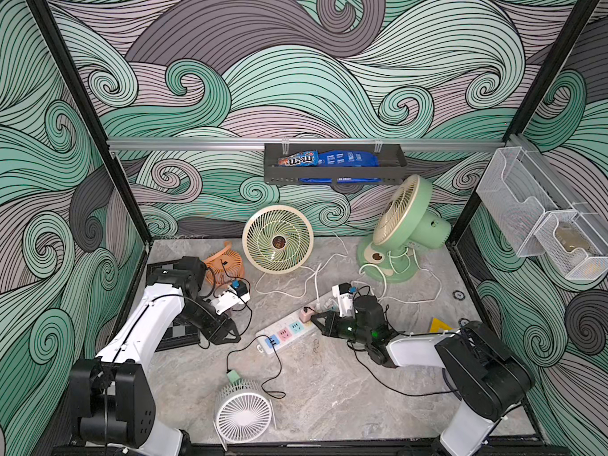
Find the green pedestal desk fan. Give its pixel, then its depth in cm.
(408, 221), 87.1 cm
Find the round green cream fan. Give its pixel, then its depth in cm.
(277, 239), 103.2 cm
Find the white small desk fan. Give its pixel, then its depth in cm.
(244, 415), 73.4 cm
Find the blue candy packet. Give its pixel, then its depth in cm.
(327, 159), 94.3 cm
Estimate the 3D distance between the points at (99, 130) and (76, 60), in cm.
17.2
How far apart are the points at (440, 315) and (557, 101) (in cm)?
63.3
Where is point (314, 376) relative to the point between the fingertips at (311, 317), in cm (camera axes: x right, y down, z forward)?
0.8, 15.9, -2.7
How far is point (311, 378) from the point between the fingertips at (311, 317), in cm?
16.5
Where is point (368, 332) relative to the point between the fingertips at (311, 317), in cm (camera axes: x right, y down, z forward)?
11.7, 0.6, -18.1
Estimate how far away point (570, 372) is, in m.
0.774
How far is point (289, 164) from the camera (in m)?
0.937
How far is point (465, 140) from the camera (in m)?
0.973
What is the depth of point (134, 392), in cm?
42.4
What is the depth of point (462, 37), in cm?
78.7
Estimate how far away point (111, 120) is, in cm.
93.3
